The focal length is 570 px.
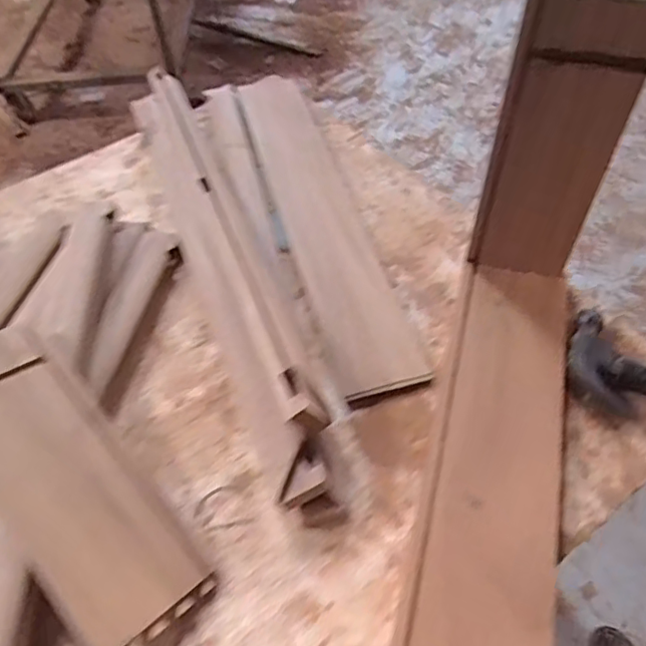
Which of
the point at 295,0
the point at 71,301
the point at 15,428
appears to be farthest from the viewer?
the point at 295,0

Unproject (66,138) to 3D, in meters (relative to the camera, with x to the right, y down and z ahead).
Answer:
(-0.885, -0.636, 1.979)

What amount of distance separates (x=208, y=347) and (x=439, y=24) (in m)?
2.054

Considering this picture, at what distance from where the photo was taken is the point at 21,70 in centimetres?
229.4

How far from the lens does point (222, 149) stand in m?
0.807

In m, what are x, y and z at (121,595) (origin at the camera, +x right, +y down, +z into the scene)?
(-0.162, 0.219, 0.461)

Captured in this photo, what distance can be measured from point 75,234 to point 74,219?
6.6 centimetres

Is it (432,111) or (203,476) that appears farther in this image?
(432,111)

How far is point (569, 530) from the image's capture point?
0.512 metres

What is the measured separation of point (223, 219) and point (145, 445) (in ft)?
0.907

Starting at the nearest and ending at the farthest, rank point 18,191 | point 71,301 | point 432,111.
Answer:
point 71,301 < point 18,191 < point 432,111

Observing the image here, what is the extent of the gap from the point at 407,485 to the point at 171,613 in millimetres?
232

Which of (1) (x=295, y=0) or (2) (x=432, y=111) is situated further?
(1) (x=295, y=0)

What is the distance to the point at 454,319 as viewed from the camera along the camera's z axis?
2.154ft

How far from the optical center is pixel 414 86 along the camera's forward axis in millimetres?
2084

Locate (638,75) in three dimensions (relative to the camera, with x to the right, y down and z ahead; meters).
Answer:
(0.260, -0.204, 0.473)

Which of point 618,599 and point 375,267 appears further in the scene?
point 618,599

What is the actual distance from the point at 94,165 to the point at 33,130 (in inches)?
53.63

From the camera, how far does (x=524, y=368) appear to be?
2.001 ft

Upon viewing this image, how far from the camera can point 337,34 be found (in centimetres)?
220.4

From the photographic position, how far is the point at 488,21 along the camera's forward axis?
2.317 m

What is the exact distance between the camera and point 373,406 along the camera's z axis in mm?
599

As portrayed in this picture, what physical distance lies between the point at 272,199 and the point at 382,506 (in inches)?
16.80
